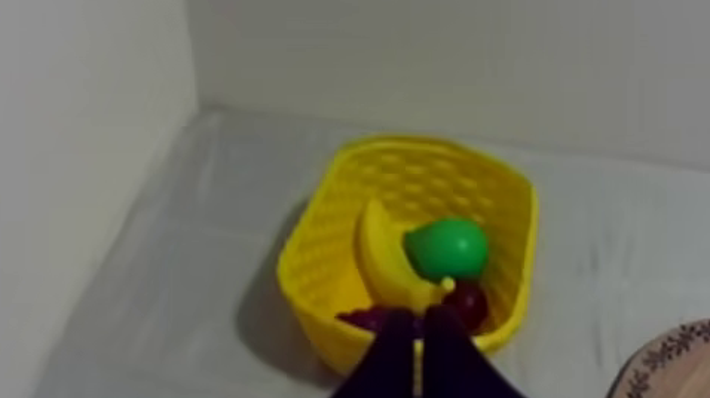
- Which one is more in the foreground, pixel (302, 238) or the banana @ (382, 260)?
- pixel (302, 238)
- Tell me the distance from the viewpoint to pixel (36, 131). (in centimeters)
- about 44.4 centimeters
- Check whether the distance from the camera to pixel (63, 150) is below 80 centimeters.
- yes
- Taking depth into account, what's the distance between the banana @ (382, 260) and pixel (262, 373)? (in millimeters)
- about 158 millimeters
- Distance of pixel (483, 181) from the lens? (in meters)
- about 0.549 meters
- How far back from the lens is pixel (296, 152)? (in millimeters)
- about 704 millimeters
